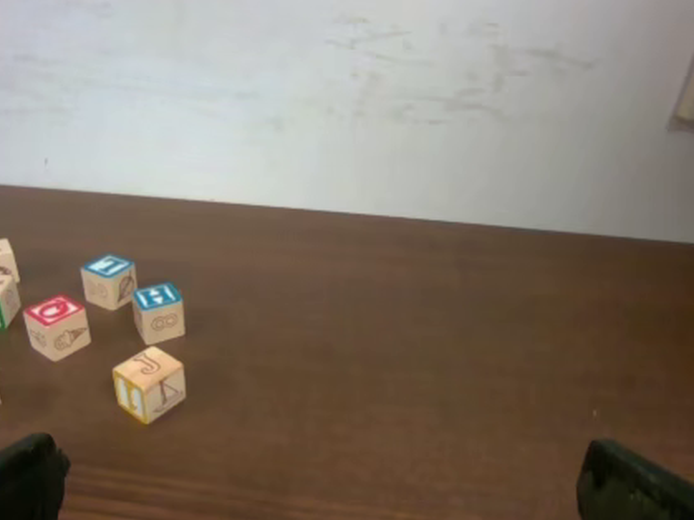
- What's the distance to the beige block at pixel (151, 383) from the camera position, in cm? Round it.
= 31
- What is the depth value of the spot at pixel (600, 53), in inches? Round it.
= 22
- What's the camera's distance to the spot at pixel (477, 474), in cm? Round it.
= 31
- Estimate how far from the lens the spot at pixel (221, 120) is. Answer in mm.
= 582
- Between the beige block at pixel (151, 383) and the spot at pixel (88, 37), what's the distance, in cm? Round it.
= 41
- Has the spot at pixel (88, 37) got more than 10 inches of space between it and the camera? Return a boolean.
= True
